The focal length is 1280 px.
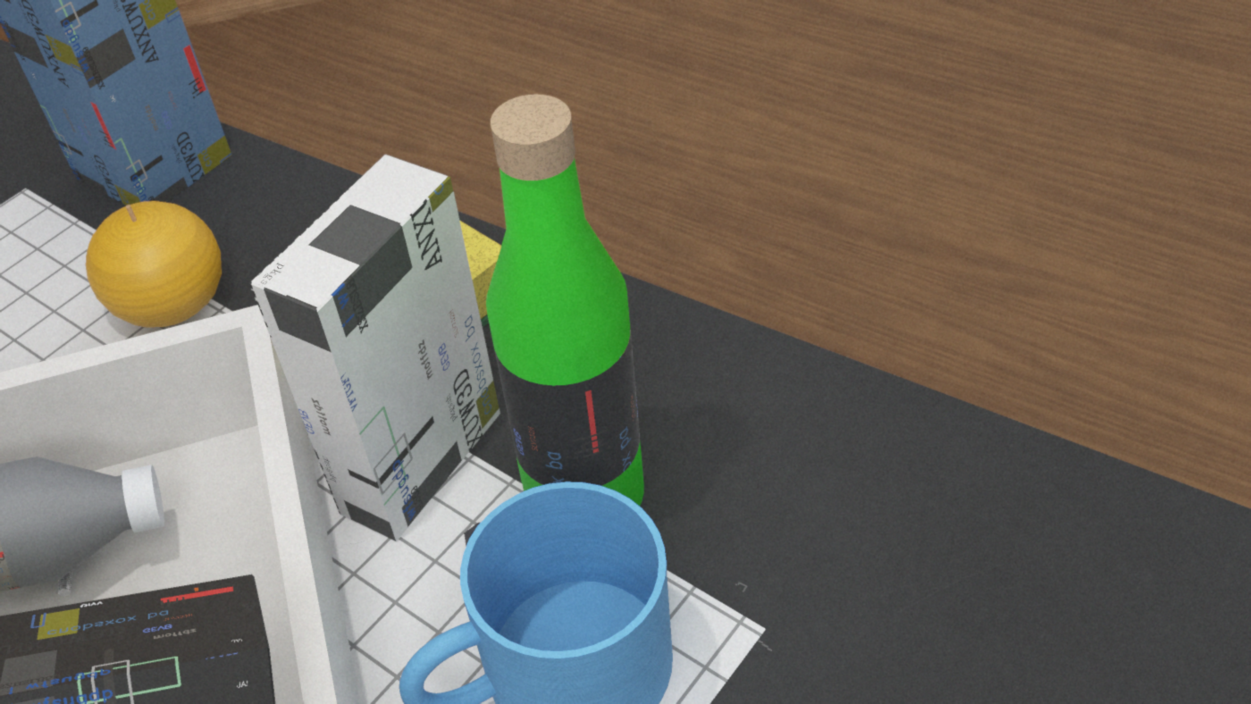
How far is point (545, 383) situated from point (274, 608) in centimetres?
18.3

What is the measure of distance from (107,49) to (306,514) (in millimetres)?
337

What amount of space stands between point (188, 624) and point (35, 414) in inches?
8.99

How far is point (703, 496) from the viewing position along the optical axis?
2.094 ft

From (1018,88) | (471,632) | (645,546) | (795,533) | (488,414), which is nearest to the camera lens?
(471,632)

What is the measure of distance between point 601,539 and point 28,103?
586 millimetres

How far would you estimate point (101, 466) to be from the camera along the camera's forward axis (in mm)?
669

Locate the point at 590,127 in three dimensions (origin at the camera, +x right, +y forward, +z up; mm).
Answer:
(-53, 1932, 339)

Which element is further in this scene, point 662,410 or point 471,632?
point 662,410

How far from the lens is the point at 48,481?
581mm

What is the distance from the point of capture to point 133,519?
23.46 inches

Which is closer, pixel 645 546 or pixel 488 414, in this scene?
pixel 645 546

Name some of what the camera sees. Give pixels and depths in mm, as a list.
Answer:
- mug (558, 599): 598 mm

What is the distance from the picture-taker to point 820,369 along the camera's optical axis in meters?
0.690

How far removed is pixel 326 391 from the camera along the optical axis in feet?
1.822

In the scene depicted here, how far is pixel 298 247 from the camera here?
53.6 centimetres

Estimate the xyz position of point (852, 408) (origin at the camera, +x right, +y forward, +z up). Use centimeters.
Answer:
(11.9, 67.0, -3.0)

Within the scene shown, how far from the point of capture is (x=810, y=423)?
0.665 m
